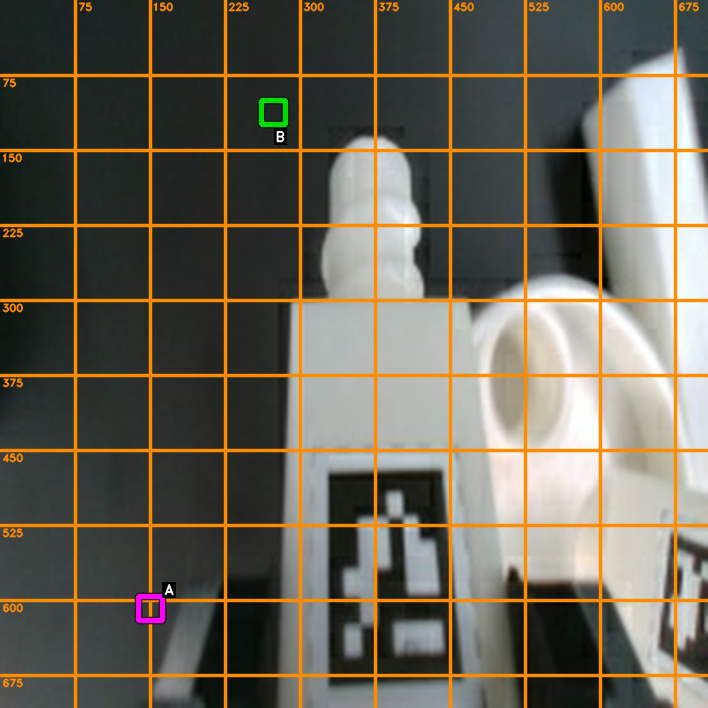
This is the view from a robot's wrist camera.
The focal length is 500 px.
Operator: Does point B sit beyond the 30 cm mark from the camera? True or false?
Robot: False
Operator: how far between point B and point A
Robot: 11.0 cm
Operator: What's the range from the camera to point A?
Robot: 17.8 cm
